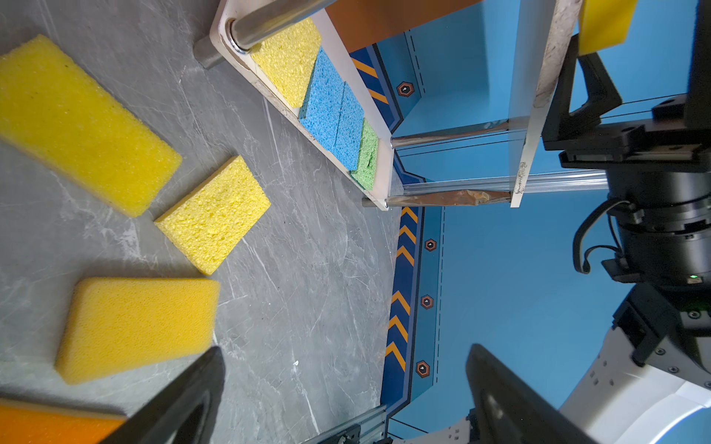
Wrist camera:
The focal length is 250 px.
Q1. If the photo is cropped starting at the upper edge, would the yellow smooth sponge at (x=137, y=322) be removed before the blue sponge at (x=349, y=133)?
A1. no

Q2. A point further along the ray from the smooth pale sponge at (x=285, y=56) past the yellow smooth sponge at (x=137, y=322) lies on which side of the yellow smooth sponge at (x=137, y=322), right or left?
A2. left

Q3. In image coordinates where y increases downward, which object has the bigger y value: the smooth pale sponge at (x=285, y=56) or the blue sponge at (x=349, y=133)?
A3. the blue sponge

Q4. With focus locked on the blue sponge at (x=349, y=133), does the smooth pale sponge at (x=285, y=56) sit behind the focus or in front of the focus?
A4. in front of the focus

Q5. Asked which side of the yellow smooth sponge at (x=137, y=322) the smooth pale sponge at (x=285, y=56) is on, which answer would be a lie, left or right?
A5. left

